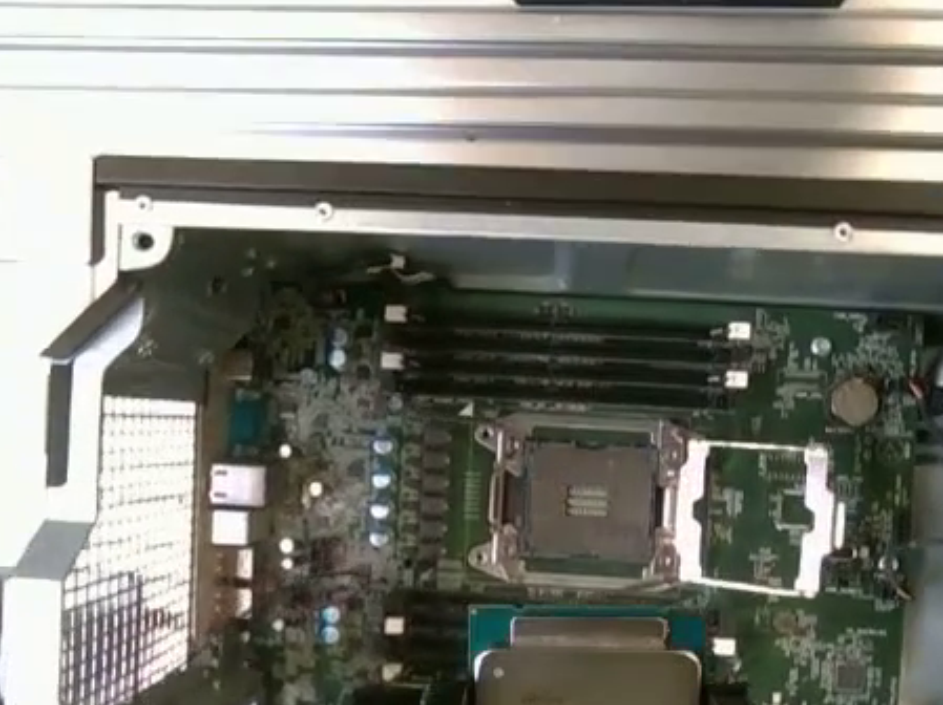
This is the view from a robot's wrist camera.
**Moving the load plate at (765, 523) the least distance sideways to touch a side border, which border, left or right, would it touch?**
right

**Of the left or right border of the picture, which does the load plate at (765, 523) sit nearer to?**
right

